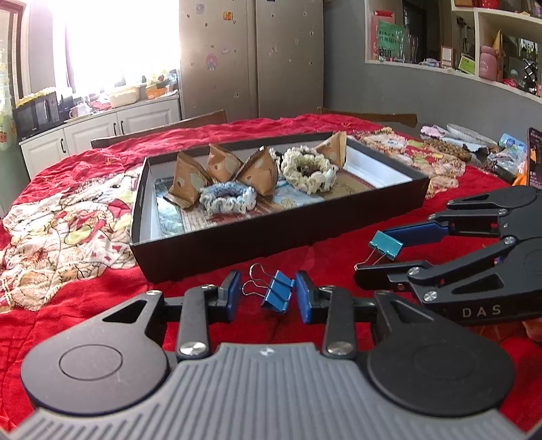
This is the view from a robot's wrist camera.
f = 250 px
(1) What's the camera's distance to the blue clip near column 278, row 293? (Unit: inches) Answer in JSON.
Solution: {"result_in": 5.8}
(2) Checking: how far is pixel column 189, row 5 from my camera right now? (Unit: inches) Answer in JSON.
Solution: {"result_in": 38.4}
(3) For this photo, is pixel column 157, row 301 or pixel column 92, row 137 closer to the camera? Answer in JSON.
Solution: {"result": "pixel column 157, row 301"}
